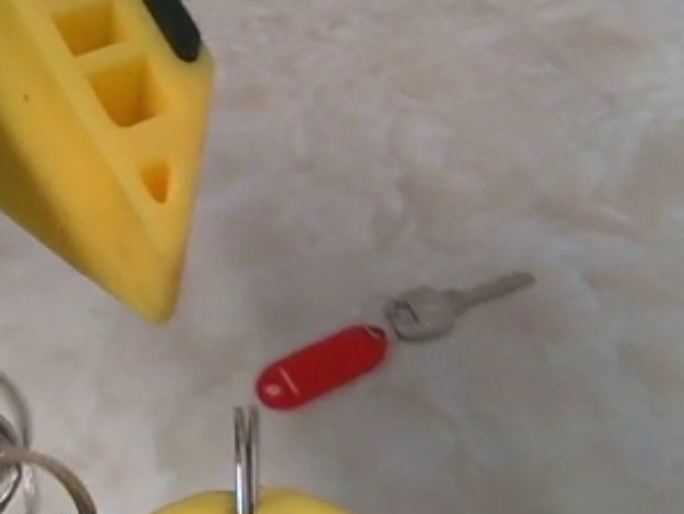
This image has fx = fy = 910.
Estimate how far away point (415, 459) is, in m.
0.274
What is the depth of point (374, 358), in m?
0.309
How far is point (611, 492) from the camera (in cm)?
25.0
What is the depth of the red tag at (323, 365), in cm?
31.2
